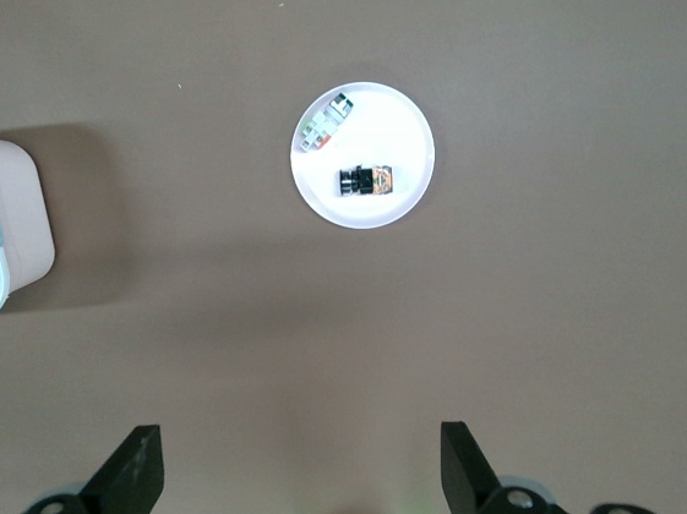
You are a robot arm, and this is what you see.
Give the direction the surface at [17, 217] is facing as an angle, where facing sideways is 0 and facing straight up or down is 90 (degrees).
~11°
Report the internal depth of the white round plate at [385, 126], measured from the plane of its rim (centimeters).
~1cm
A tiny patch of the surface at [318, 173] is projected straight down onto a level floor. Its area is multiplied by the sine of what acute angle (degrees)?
~85°
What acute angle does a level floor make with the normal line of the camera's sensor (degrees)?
~78°
